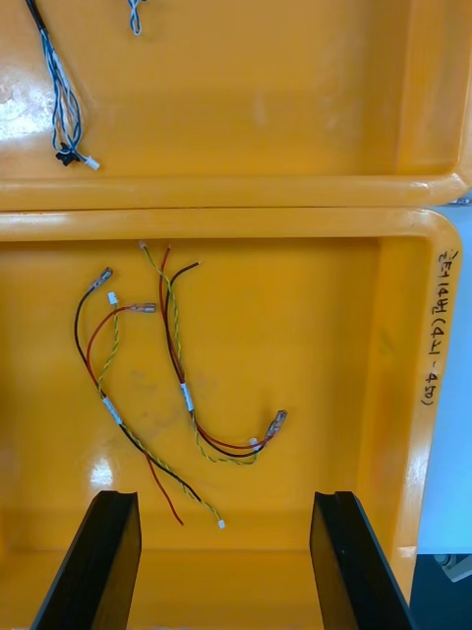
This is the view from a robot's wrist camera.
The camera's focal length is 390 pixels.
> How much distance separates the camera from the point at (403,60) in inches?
About 9.3 in
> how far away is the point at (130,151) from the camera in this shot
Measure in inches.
About 9.8 in
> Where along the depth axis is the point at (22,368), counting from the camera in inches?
About 11.5 in
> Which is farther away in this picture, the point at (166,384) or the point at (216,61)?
The point at (166,384)
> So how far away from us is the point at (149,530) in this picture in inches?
About 13.0 in
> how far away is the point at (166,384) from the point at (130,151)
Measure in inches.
About 6.5 in
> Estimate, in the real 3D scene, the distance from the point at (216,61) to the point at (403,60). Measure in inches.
About 4.5 in
